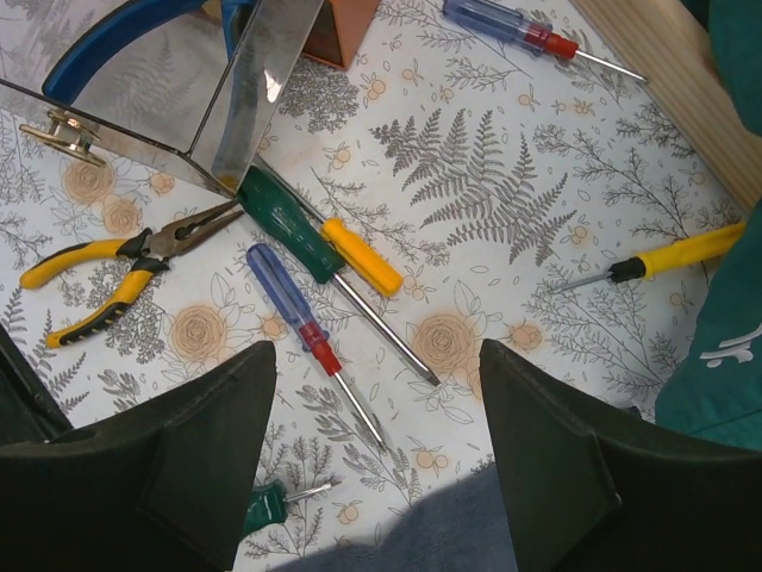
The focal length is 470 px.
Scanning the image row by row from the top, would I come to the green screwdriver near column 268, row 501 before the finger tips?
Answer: No.
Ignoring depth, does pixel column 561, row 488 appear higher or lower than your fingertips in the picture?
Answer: In the picture, pixel column 561, row 488 appears lower than the fingertips.
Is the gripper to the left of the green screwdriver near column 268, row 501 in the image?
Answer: no
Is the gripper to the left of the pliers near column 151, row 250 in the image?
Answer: no
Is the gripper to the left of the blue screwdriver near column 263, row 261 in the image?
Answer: no
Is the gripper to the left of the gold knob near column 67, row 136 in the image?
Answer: no
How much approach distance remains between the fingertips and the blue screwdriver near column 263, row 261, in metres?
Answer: 0.138 metres more.
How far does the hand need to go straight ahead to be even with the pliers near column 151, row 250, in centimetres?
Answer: That'd be 15.0 centimetres.
